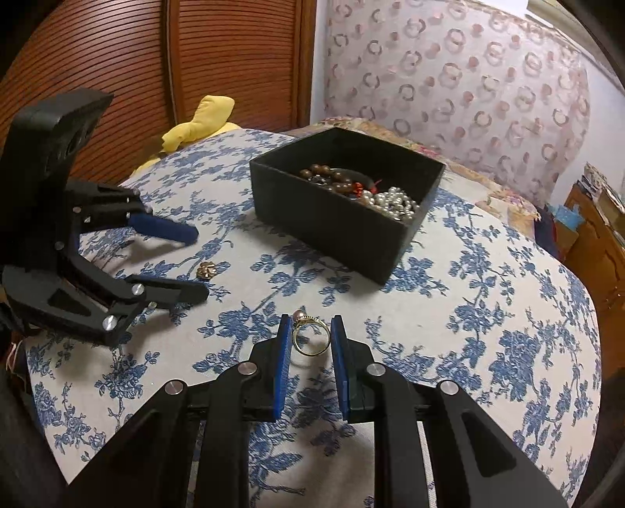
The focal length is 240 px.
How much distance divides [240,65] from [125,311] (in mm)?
1101

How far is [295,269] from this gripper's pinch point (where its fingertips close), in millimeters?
57

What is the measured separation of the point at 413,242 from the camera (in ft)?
0.65

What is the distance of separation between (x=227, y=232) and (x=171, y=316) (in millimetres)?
88

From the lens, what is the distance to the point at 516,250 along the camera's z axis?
19.9 centimetres

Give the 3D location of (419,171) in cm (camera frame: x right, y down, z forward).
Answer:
(10.7, -9.1, 20.9)

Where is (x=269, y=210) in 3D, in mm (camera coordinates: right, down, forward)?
(-34, -44, 194)

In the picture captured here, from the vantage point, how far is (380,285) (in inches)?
6.57

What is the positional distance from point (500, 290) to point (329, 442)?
0.606 ft

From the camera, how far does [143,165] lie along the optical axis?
472 millimetres

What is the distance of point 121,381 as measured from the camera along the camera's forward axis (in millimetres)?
107

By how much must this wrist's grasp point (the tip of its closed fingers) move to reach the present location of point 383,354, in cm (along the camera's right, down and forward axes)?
(4.2, 1.8, 0.3)

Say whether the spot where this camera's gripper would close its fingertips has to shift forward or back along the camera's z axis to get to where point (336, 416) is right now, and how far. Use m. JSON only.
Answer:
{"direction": "back", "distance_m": 0.021}

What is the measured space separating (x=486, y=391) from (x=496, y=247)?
0.524ft

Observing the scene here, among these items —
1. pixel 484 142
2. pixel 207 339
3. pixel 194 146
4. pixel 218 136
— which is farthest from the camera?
pixel 484 142

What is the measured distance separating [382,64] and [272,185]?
2.10 meters

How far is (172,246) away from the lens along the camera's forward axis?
18.8cm

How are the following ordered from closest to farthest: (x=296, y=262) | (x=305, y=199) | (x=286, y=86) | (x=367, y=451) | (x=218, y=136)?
(x=367, y=451), (x=305, y=199), (x=296, y=262), (x=218, y=136), (x=286, y=86)

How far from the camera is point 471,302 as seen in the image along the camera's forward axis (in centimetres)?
15.6

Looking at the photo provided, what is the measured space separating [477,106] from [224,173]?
6.497 feet

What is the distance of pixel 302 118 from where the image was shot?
1.31m

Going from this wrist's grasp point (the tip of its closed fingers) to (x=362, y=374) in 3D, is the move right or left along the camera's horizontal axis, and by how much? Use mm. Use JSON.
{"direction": "right", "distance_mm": 17}

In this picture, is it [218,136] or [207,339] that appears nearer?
[207,339]

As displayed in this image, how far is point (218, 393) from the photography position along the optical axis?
0.209 ft

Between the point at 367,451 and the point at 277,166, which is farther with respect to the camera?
the point at 277,166

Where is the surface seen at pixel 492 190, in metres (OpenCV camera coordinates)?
(0.908, -0.364, 0.912)

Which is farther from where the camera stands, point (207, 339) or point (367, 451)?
point (207, 339)
